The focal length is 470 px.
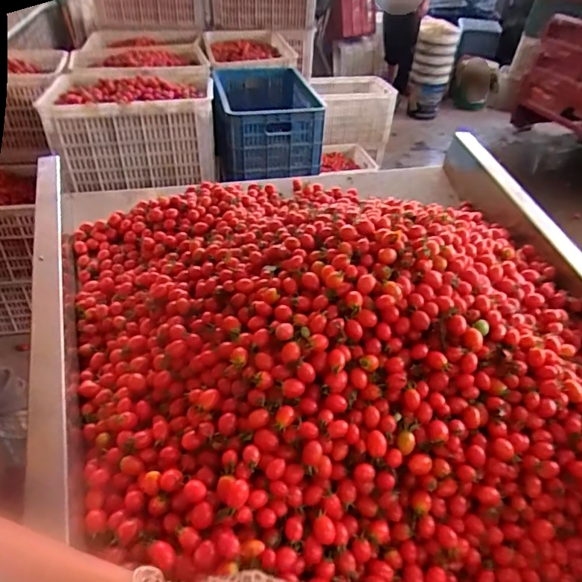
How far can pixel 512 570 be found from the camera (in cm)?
59.4

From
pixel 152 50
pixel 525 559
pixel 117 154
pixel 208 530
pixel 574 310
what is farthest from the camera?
pixel 152 50

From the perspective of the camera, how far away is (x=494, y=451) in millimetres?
626

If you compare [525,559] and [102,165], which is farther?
[102,165]

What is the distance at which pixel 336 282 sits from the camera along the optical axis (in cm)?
67.5

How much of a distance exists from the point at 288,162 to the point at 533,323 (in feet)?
3.455

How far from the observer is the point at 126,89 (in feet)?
5.155

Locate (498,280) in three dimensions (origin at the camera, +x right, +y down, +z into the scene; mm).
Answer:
(365, -19, 831)

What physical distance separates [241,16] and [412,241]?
2.050m

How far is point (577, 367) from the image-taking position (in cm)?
72.2

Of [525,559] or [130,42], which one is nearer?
[525,559]

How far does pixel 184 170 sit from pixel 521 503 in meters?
1.343

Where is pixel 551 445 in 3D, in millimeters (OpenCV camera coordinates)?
(355, 210, 641)

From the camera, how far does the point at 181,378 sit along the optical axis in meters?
0.690

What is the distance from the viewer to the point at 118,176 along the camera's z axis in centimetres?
152.5

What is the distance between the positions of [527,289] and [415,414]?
346mm

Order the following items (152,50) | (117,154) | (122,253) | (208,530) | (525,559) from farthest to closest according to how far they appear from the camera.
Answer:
(152,50) > (117,154) > (122,253) > (525,559) > (208,530)

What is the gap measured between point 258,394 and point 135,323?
310 mm

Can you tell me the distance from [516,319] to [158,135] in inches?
47.52

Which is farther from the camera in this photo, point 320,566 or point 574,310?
point 574,310

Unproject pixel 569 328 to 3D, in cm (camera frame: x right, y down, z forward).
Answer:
(46.8, 6.3, 79.2)

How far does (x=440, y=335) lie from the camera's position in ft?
2.164

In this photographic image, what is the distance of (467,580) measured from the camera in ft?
1.965
